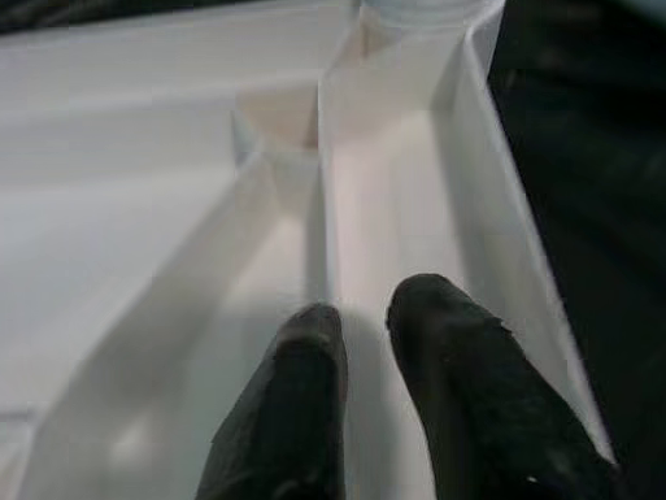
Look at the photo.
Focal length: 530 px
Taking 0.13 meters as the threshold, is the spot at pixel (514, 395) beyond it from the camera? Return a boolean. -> False
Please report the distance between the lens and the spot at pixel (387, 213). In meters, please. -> 0.176 meters
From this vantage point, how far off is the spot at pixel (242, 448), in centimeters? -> 6.2 centimeters
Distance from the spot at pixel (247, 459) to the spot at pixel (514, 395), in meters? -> 0.032 meters
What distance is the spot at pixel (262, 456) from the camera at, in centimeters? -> 6.0 centimeters
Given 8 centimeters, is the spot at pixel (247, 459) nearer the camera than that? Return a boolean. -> True
